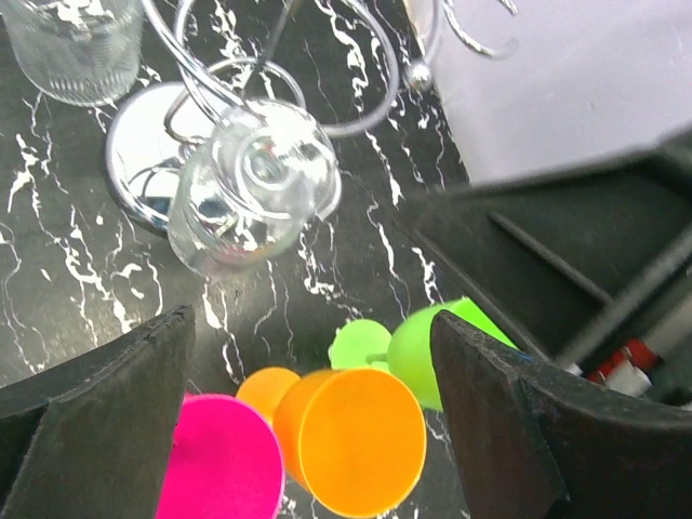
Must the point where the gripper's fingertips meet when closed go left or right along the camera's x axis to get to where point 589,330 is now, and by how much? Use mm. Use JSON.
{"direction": "right", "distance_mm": 74}

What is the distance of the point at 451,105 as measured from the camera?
582 mm

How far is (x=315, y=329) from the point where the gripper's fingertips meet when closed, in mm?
300

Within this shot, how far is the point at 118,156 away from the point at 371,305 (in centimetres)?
27.1

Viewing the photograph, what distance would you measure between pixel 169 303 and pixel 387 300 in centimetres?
21.7

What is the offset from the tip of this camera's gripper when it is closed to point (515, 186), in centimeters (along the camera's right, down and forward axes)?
(6.5, -4.2, 0.2)

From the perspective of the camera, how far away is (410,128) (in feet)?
1.798

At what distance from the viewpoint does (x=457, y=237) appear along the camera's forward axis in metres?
0.159

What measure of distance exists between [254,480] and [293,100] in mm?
368

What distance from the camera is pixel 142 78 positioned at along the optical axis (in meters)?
0.413

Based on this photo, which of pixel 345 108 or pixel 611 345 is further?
pixel 345 108

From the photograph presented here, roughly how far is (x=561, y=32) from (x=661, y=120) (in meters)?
0.127

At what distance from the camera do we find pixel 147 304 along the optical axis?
0.379 m

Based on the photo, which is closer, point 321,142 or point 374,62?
point 321,142

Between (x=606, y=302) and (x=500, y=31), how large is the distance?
0.479 meters

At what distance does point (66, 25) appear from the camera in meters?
0.208

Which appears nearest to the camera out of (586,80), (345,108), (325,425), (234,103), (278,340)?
(234,103)

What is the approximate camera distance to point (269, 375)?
1.359 ft

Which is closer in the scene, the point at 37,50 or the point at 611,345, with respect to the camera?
the point at 611,345

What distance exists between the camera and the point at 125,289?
374mm

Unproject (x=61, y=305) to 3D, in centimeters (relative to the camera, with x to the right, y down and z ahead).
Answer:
(-22.2, 3.6, 34.9)

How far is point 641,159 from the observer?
12.8cm

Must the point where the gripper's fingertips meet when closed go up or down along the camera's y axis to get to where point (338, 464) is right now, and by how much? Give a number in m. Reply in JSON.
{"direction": "down", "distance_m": 0.113}

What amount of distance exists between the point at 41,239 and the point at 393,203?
33.6 cm

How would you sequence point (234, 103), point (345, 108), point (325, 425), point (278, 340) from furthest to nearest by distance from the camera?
point (345, 108), point (278, 340), point (325, 425), point (234, 103)

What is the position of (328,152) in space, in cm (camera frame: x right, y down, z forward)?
(-0.8, -4.7, 20.6)

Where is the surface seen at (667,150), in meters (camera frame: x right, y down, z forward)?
(0.082, -0.028, 0.123)
